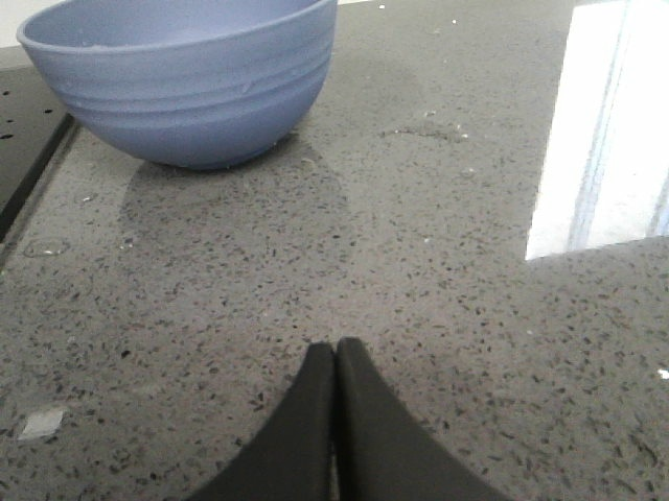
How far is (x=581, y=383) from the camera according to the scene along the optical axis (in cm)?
14.7

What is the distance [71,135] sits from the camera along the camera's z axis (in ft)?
1.03

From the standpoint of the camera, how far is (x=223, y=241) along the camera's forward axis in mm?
216

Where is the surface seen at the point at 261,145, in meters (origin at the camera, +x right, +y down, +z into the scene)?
(-0.037, -0.046, 0.249)

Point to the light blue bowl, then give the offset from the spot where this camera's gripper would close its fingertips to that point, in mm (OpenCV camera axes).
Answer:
[187,74], offset (-59, -95, 81)

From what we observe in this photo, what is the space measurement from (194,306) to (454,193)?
122 millimetres

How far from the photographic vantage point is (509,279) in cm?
18.4

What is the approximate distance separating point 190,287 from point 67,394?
5.3cm

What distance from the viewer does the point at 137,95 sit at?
204 millimetres

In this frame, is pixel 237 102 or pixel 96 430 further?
pixel 237 102

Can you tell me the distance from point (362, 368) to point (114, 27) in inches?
10.97

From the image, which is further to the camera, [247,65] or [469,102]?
[469,102]

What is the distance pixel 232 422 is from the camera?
14.6cm

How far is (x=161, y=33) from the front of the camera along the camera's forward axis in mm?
314

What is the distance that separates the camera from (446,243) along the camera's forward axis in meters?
0.20

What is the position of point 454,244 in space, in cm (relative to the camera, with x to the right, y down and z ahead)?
(4.6, 0.2, 20.2)

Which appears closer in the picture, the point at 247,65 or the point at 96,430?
the point at 96,430

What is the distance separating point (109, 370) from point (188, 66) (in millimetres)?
113
